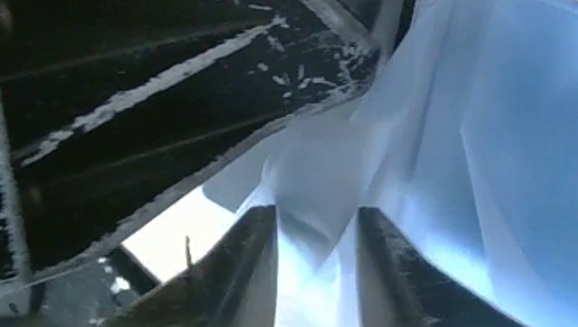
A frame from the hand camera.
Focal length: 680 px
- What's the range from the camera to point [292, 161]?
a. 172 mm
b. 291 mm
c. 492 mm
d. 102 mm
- a.
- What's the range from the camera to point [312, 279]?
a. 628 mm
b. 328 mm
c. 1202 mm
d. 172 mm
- d.
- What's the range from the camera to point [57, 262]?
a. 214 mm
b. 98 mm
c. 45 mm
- b.
